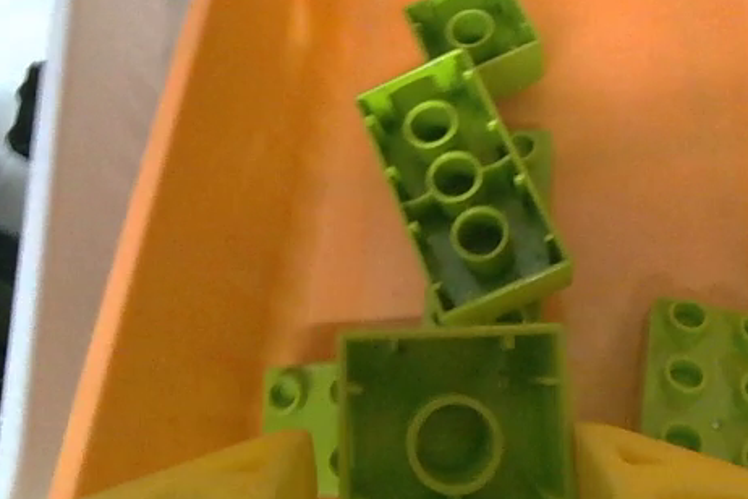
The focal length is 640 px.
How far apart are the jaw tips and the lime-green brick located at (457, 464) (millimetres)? About 4 mm.
